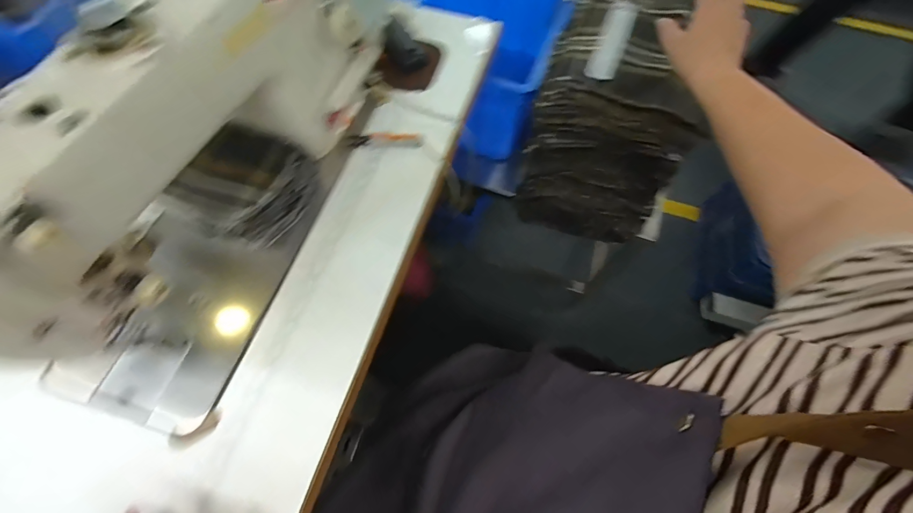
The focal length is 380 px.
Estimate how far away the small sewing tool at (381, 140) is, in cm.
52.6
